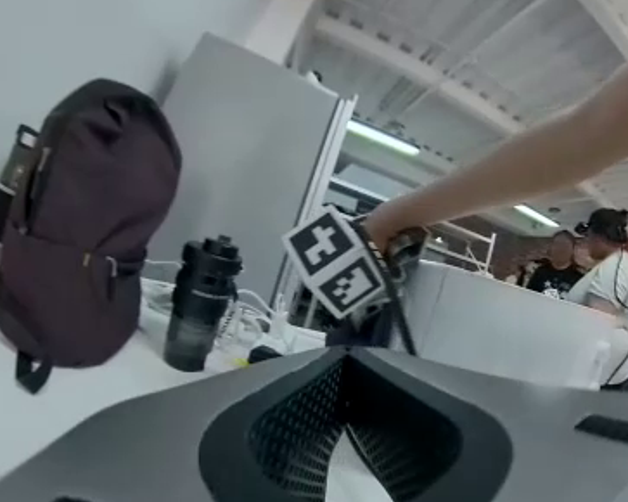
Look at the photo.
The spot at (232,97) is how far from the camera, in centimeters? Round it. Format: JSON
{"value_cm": 68}
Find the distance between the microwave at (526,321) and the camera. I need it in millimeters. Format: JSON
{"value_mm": 261}
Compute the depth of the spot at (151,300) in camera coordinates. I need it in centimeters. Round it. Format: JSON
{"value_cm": 53}
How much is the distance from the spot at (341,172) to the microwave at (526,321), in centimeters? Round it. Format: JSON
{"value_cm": 376}
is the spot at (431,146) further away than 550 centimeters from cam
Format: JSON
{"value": false}
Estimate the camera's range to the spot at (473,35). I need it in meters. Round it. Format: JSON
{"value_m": 1.41}
